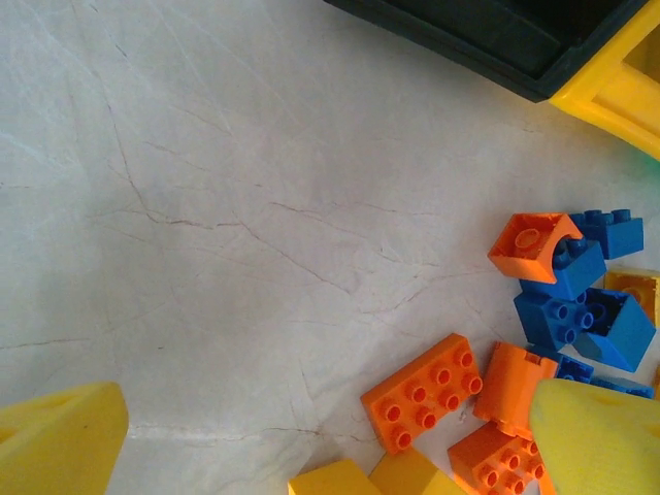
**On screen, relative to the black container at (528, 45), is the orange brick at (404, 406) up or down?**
Down

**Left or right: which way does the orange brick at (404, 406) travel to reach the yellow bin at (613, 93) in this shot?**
Right

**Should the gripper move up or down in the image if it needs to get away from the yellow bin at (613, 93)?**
Down

